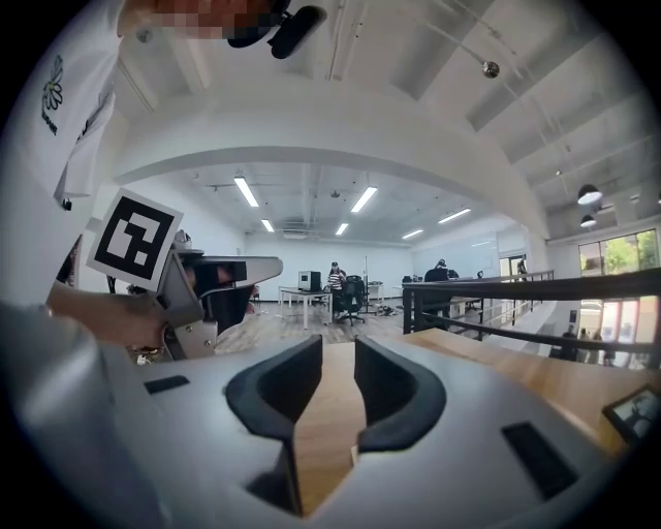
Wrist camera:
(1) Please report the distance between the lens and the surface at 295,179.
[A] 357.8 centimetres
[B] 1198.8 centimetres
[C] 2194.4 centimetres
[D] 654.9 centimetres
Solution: A
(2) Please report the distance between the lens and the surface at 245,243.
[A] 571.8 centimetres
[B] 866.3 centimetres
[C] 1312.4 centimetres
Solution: A
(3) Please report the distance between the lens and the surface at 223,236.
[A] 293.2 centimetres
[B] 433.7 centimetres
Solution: B
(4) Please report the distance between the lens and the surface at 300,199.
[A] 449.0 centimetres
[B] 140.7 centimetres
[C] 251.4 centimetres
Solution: A
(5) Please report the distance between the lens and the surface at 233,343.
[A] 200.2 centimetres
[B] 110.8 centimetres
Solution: A
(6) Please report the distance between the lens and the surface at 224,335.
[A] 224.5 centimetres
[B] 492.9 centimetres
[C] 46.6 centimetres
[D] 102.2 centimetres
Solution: A
